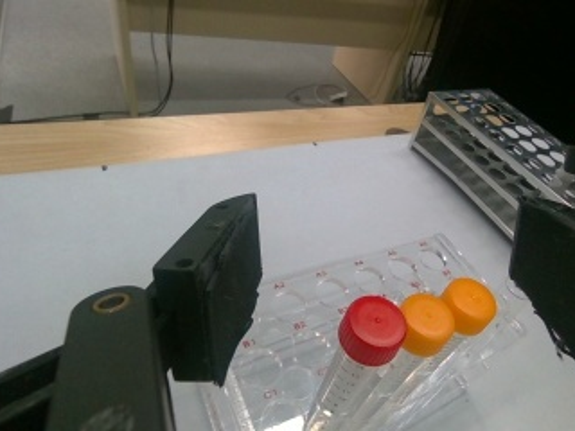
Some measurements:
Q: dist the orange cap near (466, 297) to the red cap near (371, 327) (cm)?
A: 4.8
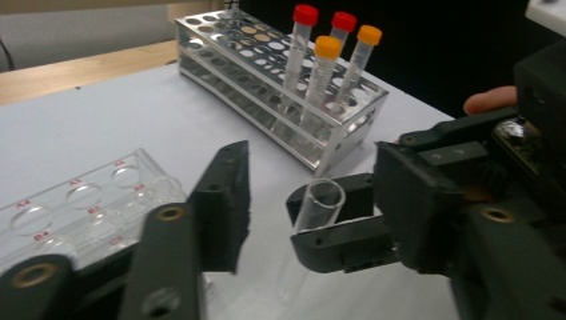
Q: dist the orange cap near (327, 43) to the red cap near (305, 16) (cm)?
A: 4.5
